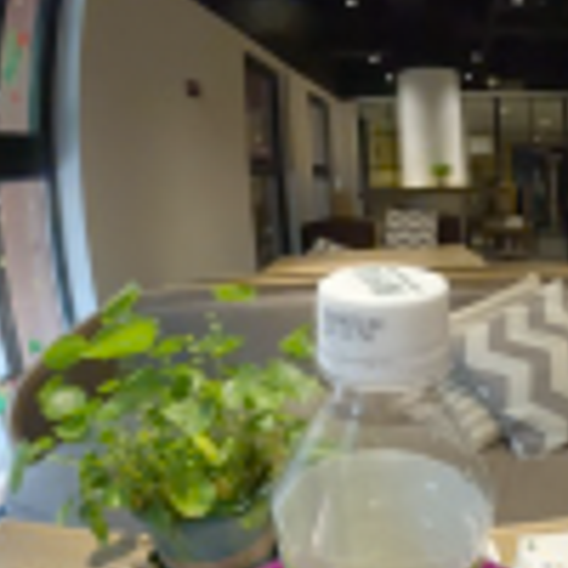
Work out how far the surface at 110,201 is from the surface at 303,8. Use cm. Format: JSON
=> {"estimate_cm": 278}
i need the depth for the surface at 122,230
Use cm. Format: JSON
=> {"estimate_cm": 197}
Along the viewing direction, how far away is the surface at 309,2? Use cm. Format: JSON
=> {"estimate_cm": 360}
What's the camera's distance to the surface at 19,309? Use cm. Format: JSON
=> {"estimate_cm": 154}
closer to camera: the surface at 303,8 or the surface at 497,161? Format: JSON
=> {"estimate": "surface at 303,8"}
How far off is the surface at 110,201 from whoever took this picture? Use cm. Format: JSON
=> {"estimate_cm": 189}
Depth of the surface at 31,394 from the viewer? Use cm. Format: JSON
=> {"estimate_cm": 119}
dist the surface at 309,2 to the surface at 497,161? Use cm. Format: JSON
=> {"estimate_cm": 297}
